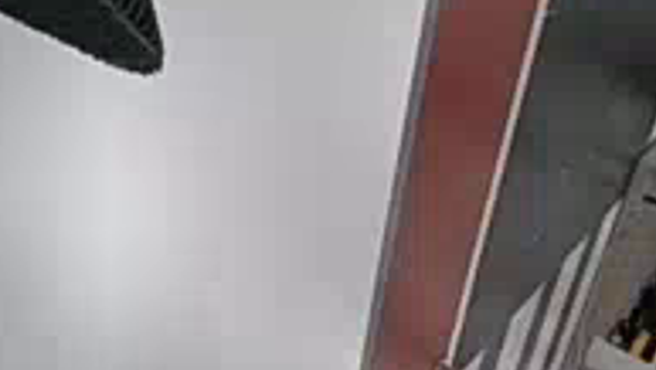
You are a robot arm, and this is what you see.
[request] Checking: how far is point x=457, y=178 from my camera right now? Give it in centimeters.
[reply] ~295 cm
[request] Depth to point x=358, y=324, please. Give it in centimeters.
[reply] ~63 cm
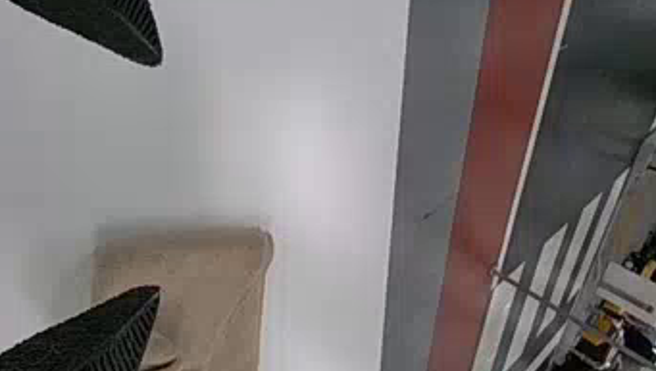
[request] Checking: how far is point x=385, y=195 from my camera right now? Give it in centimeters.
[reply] ~58 cm
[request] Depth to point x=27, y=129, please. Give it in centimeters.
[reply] ~28 cm
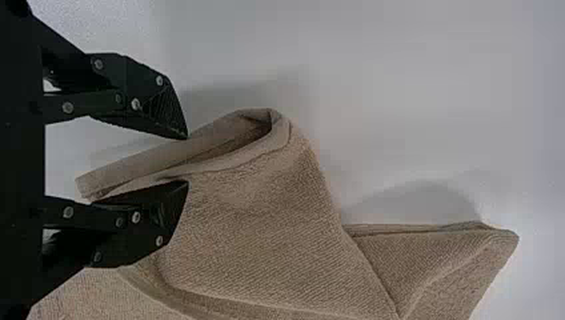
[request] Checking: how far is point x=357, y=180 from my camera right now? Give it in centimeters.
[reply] ~23 cm
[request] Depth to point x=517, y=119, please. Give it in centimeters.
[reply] ~23 cm
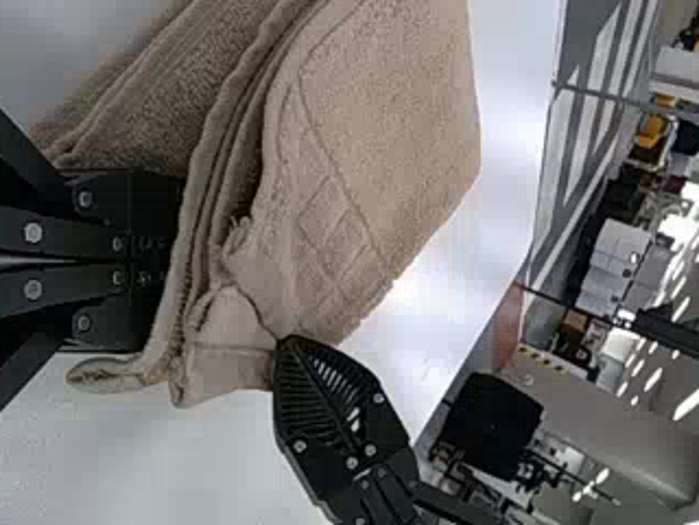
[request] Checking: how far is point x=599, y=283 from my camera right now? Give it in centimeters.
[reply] ~876 cm
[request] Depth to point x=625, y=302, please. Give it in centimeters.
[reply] ~915 cm
